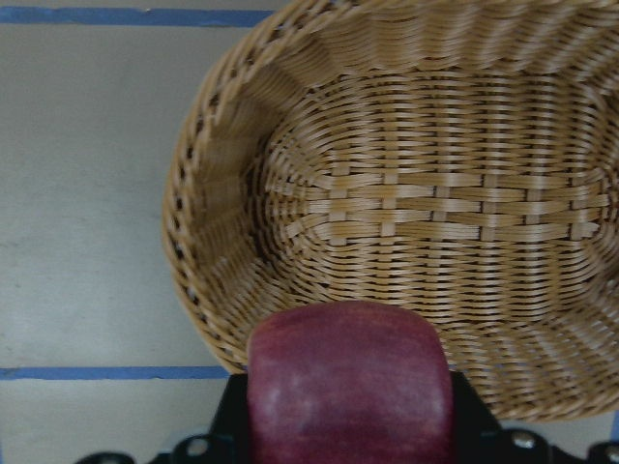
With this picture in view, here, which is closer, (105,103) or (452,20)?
(452,20)

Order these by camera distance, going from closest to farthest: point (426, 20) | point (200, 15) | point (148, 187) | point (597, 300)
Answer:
point (426, 20) → point (200, 15) → point (148, 187) → point (597, 300)

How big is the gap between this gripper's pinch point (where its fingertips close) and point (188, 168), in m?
0.13

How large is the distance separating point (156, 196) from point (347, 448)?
223 millimetres

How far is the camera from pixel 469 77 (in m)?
0.28

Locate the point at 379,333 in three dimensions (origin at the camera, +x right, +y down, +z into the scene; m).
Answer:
(0.020, 0.030, 0.131)

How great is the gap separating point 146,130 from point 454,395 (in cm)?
23.9

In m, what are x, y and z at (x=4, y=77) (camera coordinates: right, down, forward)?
(-0.189, -0.095, 0.274)

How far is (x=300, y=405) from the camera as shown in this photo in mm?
120

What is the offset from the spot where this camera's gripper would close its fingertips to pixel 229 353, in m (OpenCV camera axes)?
(-0.057, 0.010, 0.090)

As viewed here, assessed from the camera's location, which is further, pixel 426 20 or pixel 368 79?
pixel 368 79

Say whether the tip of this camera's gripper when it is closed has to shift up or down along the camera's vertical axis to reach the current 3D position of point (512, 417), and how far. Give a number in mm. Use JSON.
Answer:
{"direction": "down", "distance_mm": 54}

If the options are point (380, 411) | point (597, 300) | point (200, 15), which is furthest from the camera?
point (597, 300)

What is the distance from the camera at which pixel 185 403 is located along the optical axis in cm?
32.8

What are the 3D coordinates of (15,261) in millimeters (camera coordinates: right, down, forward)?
(-198, 20, 300)

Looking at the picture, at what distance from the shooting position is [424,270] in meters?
0.30

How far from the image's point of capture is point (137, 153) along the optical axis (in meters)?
0.29

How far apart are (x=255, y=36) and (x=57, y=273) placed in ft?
0.68

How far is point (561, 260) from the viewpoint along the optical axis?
0.31 m

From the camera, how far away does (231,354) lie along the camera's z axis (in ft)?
0.82

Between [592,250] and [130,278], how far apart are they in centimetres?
31.9

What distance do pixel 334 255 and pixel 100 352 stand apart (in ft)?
0.59

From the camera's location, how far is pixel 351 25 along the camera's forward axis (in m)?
0.23

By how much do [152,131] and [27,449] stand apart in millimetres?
254

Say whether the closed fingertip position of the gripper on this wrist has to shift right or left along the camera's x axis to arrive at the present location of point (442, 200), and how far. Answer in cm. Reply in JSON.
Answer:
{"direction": "right", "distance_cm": 7.4}

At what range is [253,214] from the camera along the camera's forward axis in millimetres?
294

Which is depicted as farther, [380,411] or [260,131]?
[260,131]
